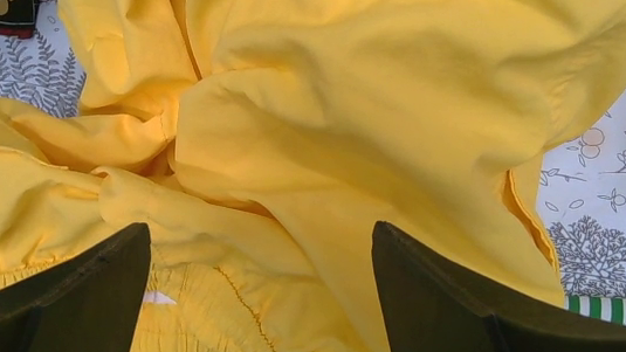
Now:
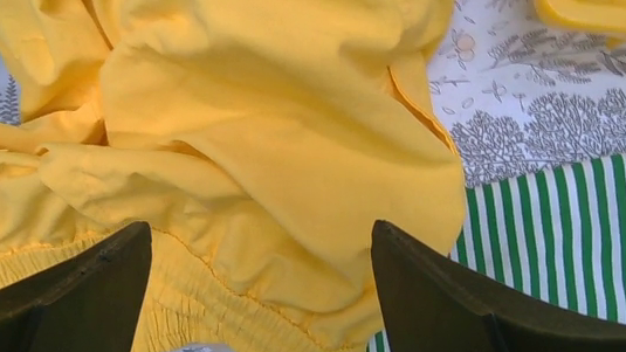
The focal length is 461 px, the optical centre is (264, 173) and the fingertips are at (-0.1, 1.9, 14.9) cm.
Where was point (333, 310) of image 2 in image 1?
out of view
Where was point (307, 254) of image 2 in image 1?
[365, 349]
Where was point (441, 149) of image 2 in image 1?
[546, 271]
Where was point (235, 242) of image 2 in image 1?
[292, 310]
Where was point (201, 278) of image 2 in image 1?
[246, 328]
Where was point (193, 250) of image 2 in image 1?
[243, 298]
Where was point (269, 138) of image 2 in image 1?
[356, 222]
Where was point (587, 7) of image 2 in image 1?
out of view
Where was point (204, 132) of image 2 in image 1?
[285, 198]
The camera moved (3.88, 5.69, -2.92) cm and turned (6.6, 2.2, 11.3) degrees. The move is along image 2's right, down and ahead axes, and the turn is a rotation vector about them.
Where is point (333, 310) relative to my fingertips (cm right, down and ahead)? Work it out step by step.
Same point in image 1: out of view, so can't triangulate
Depth by eye ≈ 23.6 cm
Right of the camera = (x - centre x) × depth / focal length = (333 - 264) × 23.6 / 461 = 3.5 cm
Down from the camera = (y - centre y) × depth / focal length = (310 - 173) × 23.6 / 461 = 7.0 cm
Offset = (right, down, depth) - fingertips = (3.5, 7.0, 23.6) - (-0.1, 1.9, 14.9) = (3.6, 5.1, 8.7) cm
Would closing now pinch that exact spot? no
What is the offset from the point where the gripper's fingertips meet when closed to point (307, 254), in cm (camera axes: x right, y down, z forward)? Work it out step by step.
Same point in image 1: (365, 349)
Lens distortion: small
Without the rotation = (365, 349) rotated by (-6.6, -2.2, -11.3) degrees = (390, 388)
Shift in y = 388 - 254 = 134 px
Pixels from centre = 388 - 173 = 215 px
Depth = (focal length × move down - pixels from centre × move ahead) / shift = (461 × 5.69 - 215 × (-2.92)) / 134 = (2623.09 - (-627.8)) / 134 = 3250.89 / 134 = 24.3 cm
Right of the camera = (x - centre x) × depth / focal length = (307 - 264) × 24.3 / 461 = 2.3 cm
Down from the camera = (y - centre y) × depth / focal length = (254 - 173) × 24.3 / 461 = 4.3 cm
Offset = (right, down, depth) - fingertips = (2.3, 4.3, 24.3) - (-0.1, 1.9, 14.9) = (2.4, 2.4, 9.4) cm
Would closing now pinch that exact spot? no
